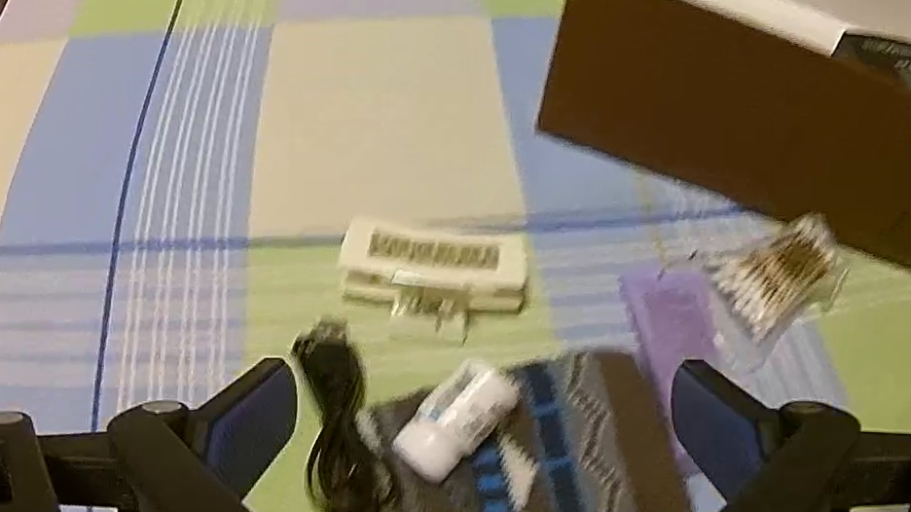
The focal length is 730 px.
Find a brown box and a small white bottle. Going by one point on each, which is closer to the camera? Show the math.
Brown box: at (798, 141), depth ≈ 35.7 cm
Small white bottle: at (462, 428), depth ≈ 26.2 cm
Compare the depths: 26.2 < 35.7
Closer to the camera: small white bottle
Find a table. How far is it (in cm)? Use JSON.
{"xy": [331, 83], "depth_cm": 42.9}
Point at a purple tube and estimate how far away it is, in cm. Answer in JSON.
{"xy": [667, 326], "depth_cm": 33.5}
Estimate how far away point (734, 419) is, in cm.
10.6
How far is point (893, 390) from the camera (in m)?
0.34
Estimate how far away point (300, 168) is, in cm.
38.7
